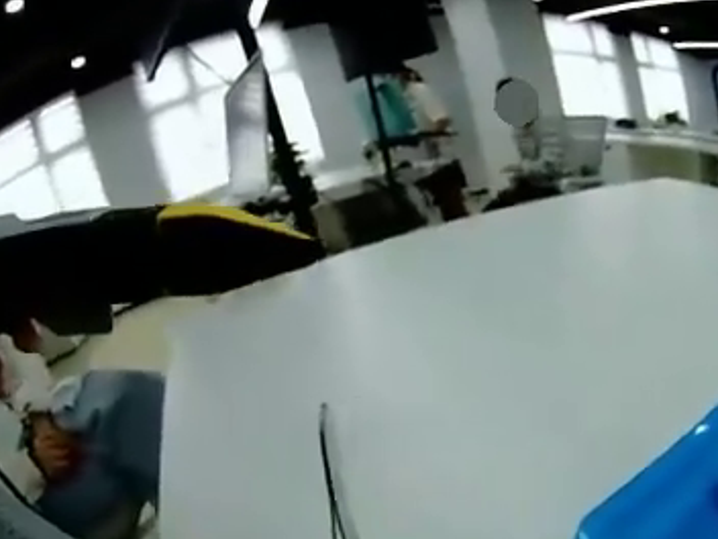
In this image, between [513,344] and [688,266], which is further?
[688,266]

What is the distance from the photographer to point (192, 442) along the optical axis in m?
0.270

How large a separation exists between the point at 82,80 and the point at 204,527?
4.591 metres

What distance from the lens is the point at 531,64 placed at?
3.556m

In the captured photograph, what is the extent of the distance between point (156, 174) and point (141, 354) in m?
1.942

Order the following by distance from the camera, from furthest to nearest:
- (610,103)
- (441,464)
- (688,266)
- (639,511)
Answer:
(610,103) > (688,266) > (441,464) > (639,511)

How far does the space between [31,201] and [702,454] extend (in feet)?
15.490

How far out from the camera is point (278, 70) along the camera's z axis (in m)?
3.963

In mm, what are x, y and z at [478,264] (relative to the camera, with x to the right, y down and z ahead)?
(137, -9, 488)

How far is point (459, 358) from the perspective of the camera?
11.82 inches

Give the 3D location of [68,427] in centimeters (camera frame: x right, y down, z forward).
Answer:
(-54.8, 26.2, 63.3)

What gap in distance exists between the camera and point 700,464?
0.115 m

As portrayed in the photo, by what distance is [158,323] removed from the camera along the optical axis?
3157mm

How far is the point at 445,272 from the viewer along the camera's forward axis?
19.14 inches

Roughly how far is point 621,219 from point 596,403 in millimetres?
473

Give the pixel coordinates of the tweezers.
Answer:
[339,521]

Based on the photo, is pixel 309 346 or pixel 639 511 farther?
pixel 309 346

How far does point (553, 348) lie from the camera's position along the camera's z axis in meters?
0.285
